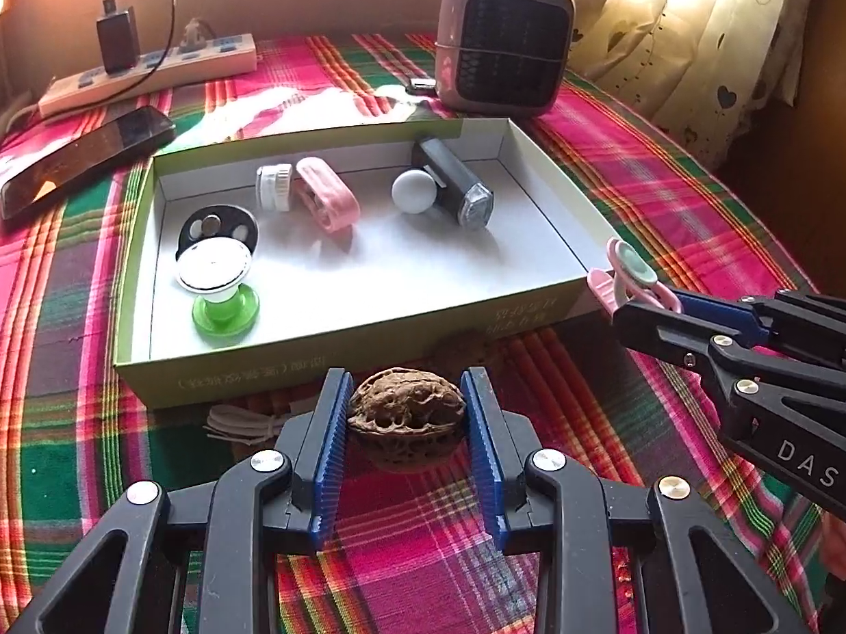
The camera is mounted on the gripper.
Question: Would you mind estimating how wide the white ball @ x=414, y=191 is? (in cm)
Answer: 2.8

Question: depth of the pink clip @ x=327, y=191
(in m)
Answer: 0.222

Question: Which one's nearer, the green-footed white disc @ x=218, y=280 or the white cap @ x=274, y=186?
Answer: green-footed white disc

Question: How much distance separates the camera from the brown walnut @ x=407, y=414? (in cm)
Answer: 10.1

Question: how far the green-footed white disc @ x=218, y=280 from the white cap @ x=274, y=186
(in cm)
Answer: 7.9

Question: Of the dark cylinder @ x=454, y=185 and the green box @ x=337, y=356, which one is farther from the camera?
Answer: dark cylinder

